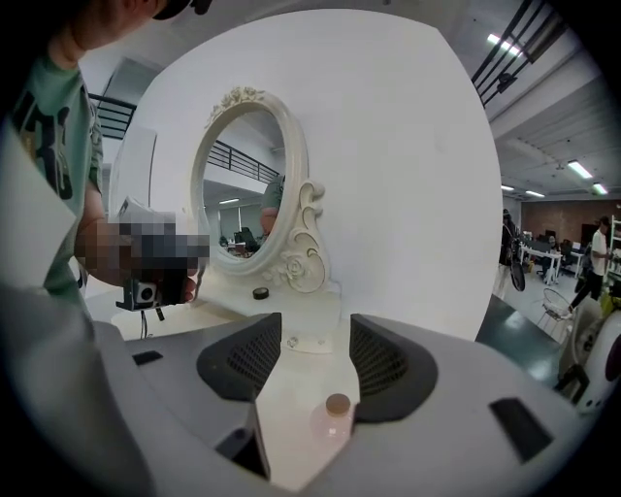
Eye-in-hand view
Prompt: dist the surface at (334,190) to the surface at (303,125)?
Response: 0.219 metres

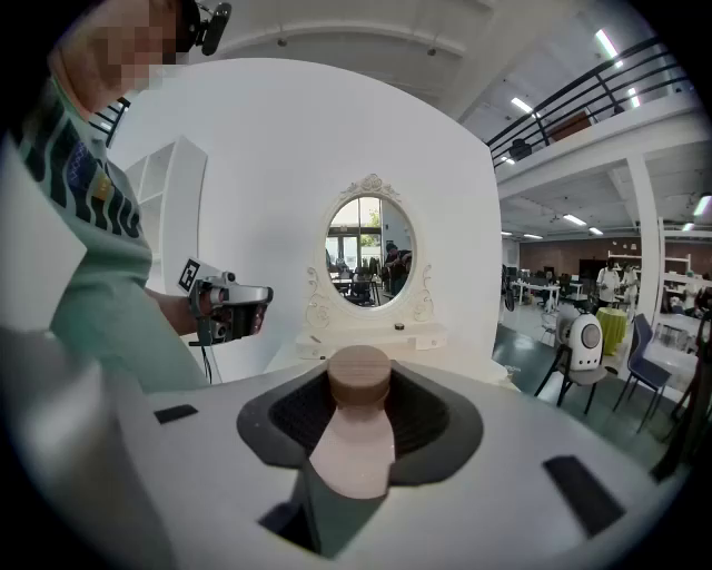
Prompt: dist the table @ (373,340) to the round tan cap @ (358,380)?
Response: 0.716 metres

